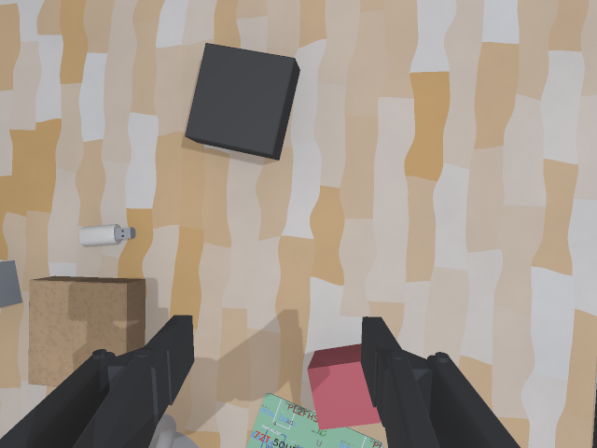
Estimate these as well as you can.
Query: What is the true 3D distance from the block @ 340,388 to the box @ 242,100?
[A] 39.3 cm
[B] 13.1 cm
[C] 27.2 cm
[D] 18.9 cm
Result: D
Query: how far away is the box @ 242,100 from the camera in this shot
[A] 7.6 cm
[B] 14.1 cm
[C] 26.3 cm
[D] 49.1 cm
Result: C
Query: is the spot at pixel 532,209 closer than 60 cm to the camera
[A] No
[B] Yes
Result: B
Query: So how far away from us is the plug @ 104,234 in this picture?
[A] 106.0 cm
[B] 55.7 cm
[C] 29.3 cm
Result: C
Query: Give the range difference of the spot at pixel 332,201 relative to the block @ 340,388.
[A] 3.8 cm
[B] 1.7 cm
Result: A
